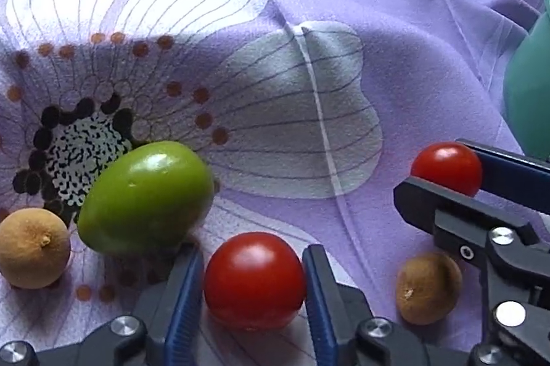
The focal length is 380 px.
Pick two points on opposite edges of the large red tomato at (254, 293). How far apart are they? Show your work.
True size ≈ 3.0 cm
Edge pixels: (254, 231), (254, 331)
Size in pixels = 331 - 231 = 100 px
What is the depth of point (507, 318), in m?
0.07
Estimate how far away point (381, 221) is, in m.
0.14
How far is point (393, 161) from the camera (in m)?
0.15
